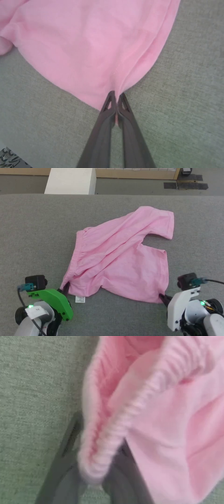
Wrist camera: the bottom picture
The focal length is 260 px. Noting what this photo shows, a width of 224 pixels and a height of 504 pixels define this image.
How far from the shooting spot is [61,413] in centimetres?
12.3

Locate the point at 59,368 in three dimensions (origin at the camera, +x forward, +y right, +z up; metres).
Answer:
(0.126, -0.027, 0.027)

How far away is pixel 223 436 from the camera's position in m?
0.140

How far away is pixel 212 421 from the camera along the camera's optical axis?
0.458ft

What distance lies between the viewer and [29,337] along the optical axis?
123 mm

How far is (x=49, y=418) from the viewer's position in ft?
0.395

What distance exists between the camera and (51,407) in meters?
0.121

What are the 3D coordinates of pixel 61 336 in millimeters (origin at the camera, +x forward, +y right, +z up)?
(130, -27, 45)

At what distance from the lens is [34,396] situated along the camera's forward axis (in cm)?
11.9

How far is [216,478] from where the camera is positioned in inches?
5.32

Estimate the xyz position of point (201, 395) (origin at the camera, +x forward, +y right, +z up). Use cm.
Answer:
(12.9, 4.3, 1.2)

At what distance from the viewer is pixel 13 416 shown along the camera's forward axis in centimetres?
11.4
